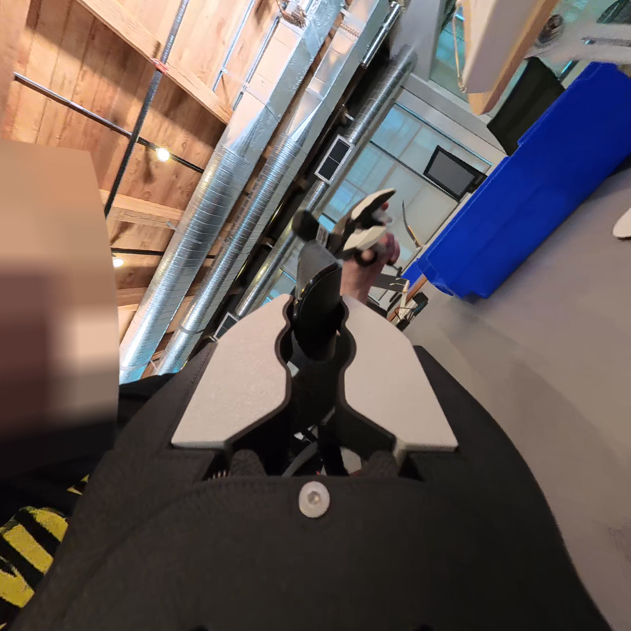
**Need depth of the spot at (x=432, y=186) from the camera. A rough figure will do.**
approx. 4.76 metres

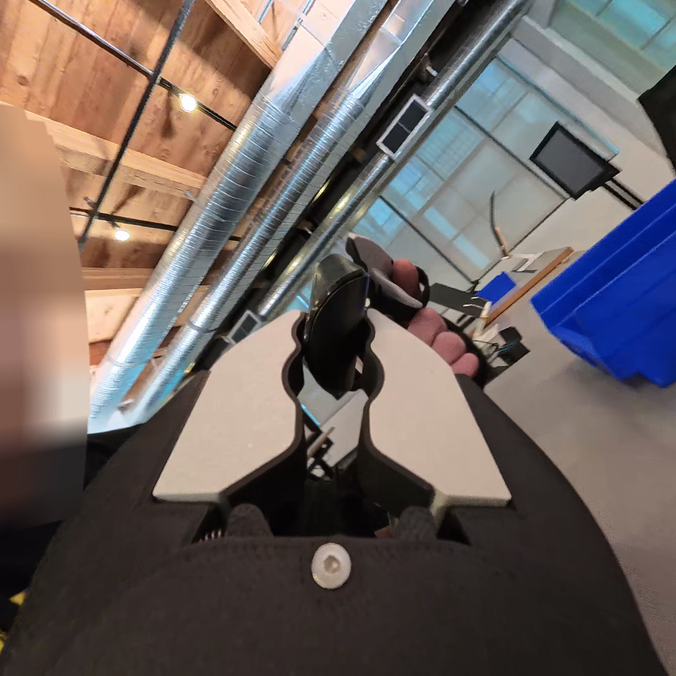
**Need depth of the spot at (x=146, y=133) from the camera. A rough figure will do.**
approx. 2.59 metres

